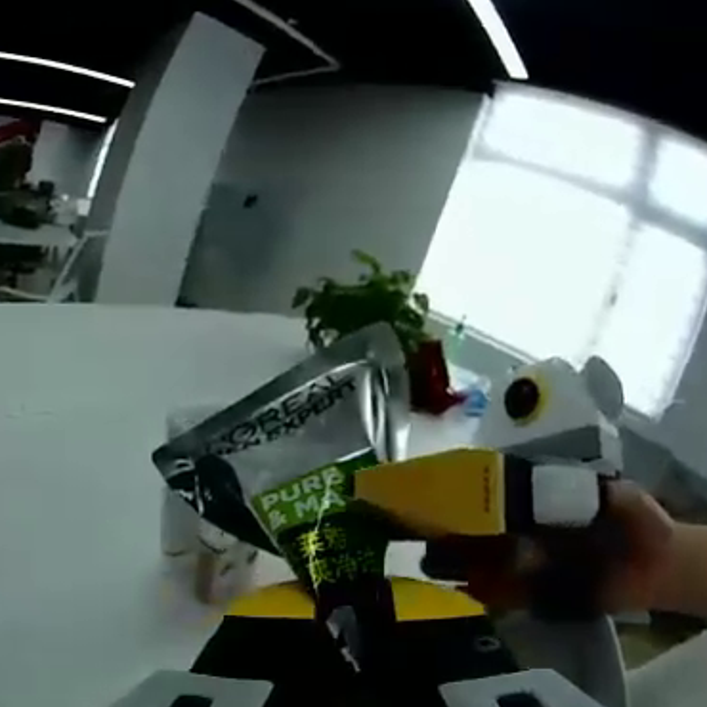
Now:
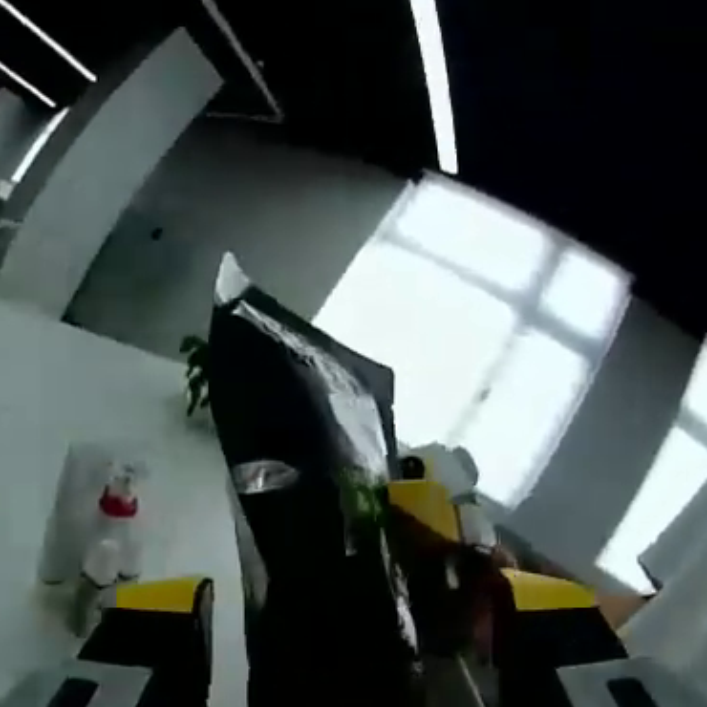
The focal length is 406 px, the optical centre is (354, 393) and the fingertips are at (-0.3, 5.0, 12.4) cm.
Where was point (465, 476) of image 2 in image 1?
[588, 397]
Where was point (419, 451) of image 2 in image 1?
[534, 372]
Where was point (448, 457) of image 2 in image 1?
[569, 376]
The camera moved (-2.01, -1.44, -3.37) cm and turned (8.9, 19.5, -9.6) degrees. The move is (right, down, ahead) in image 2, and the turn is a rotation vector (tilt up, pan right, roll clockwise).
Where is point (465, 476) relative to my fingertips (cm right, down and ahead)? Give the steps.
In image 1: (588, 397)
Lens distortion: too large to triangulate
Depth ≈ 26.2 cm
Right of the camera ≈ 7.5 cm
Down from the camera ≈ 5.6 cm
Offset = (right, down, depth) − fingertips = (7.5, 5.6, 26.2) − (-0.3, 5.0, 12.4) = (7.8, 0.6, 13.8) cm
Between the fingers? no
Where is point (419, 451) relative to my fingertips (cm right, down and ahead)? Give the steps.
In image 1: (534, 372)
Lens distortion: too large to triangulate
Depth ≈ 27.5 cm
Right of the camera = (x − centre x) × depth ÷ focal length = (419 − 354) × 27.5 ÷ 406 = 4.4 cm
Down from the camera = (y − centre y) × depth ÷ focal length = (451 − 393) × 27.5 ÷ 406 = 3.9 cm
Offset = (right, down, depth) − fingertips = (4.4, 3.9, 27.5) − (-0.3, 5.0, 12.4) = (4.7, -1.1, 15.1) cm
Between the fingers? no
